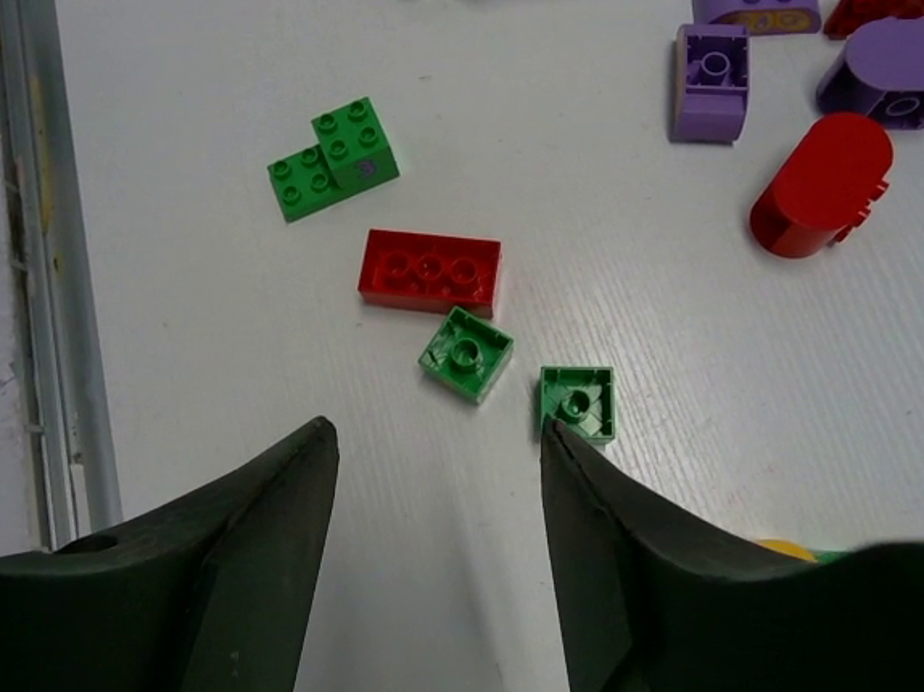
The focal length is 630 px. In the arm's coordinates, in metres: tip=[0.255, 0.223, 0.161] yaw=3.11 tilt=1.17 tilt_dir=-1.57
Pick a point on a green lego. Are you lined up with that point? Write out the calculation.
Green lego: at (577, 395)
Going straight down, the gripper lands at: (471, 488)
Gap right in the image ≈ 0.048 m
Gap up in the image ≈ 0.040 m
Image right, in the arm's axes = (cos(yaw), sin(yaw)) = (cos(3.11), sin(3.11)) = (-1.000, 0.032)
Image up, in the arm's axes = (-sin(yaw), cos(yaw)) = (-0.032, -1.000)
Move = gap right × image right + gap up × image up = 0.048 × (-1.000, 0.032) + 0.040 × (-0.032, -1.000) = (-0.049, -0.038) m
Goal = tip + move = (0.255, 0.223) + (-0.049, -0.038) = (0.206, 0.185) m
Distance to move = √((-0.049)² + (-0.038)²) = 0.062 m
Lined up (within 0.02 m)? 0.062 ≥ 0.02, so no
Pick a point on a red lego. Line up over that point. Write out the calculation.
Red lego: at (419, 272)
Going straight down, the gripper lands at: (471, 488)
Gap right in the image ≈ -0.024 m
Gap up in the image ≈ 0.097 m
Image right, in the arm's axes = (cos(yaw), sin(yaw)) = (cos(3.11), sin(3.11)) = (-1.000, 0.032)
Image up, in the arm's axes = (-sin(yaw), cos(yaw)) = (-0.032, -1.000)
Move = gap right × image right + gap up × image up = -0.024 × (-1.000, 0.032) + 0.097 × (-0.032, -1.000) = (0.021, -0.098) m
Goal = tip + move = (0.255, 0.223) + (0.021, -0.098) = (0.276, 0.125) m
Distance to move = √(0.021² + (-0.098)²) = 0.100 m
Lined up already (within 0.02 m)? 0.100 ≥ 0.02, so no
